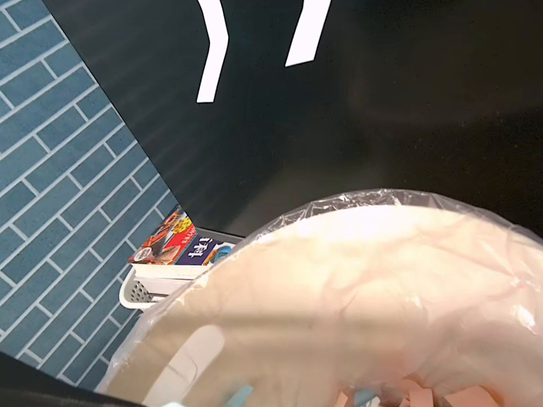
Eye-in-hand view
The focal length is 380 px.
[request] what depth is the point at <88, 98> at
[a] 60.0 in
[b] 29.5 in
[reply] [b] 29.5 in
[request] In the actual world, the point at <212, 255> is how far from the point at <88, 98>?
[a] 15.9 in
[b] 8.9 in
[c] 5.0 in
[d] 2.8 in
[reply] [a] 15.9 in
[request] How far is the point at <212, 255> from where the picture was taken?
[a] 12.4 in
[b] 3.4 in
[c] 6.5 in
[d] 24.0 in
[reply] [d] 24.0 in
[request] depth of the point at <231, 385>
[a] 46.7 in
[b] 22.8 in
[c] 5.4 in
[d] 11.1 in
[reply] [d] 11.1 in
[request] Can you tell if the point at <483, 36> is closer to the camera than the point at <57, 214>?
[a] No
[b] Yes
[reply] [b] Yes
